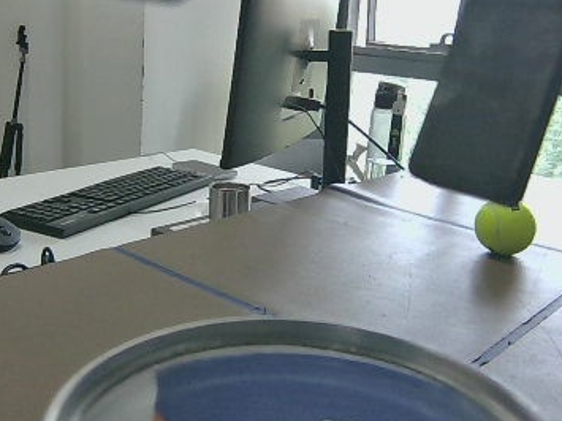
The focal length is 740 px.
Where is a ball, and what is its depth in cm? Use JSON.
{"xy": [507, 228], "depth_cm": 82.9}
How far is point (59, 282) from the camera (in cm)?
70.1
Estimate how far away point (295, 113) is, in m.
1.278
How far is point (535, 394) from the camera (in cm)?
53.9
